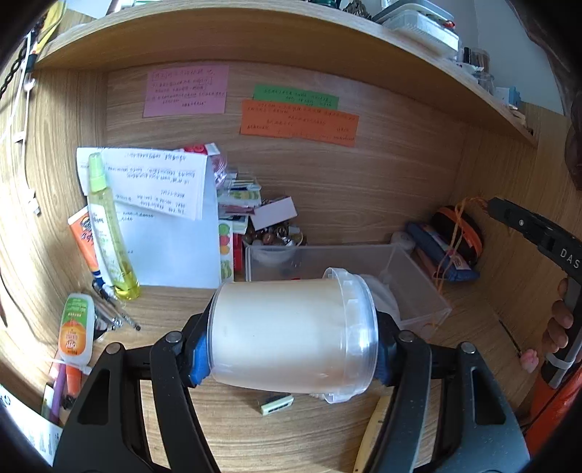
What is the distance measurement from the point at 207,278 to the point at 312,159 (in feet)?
0.886

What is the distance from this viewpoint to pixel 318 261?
1.126 ft

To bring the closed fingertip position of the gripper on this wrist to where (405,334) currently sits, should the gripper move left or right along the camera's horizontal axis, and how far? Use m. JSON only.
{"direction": "right", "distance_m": 0.044}

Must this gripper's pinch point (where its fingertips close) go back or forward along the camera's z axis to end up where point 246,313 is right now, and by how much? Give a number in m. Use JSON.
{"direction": "back", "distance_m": 0.049}

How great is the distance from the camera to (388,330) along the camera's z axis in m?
0.075

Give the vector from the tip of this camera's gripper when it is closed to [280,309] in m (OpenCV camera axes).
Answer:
(-0.003, -0.006, -0.049)

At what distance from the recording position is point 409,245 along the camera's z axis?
46.5 cm

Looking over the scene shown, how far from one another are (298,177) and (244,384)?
0.367 metres

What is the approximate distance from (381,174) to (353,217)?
0.109 metres

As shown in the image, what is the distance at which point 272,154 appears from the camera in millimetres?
368

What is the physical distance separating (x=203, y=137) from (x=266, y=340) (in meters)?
0.351

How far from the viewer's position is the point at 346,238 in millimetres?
487

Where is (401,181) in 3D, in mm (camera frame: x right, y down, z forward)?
(242, -119, 438)

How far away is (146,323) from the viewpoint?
241mm

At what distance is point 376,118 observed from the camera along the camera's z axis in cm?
35.8

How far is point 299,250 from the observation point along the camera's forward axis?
324 mm

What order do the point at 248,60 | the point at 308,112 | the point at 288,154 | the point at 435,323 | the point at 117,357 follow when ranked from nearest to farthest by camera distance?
the point at 117,357 → the point at 435,323 → the point at 248,60 → the point at 308,112 → the point at 288,154

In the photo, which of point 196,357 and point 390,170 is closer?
point 196,357

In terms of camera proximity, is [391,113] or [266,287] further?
[391,113]

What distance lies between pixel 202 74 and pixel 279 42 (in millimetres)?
155

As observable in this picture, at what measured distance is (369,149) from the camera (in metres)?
0.391

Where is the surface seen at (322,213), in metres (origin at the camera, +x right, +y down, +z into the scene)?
(0.064, -0.043, 0.445)

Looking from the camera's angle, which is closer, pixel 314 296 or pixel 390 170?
pixel 314 296

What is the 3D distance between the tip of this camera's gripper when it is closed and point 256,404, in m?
0.156

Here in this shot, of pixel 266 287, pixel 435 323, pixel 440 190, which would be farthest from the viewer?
pixel 440 190

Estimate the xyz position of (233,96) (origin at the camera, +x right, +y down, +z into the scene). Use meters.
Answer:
(-0.092, -0.223, 0.302)

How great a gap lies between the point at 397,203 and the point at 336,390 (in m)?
0.476
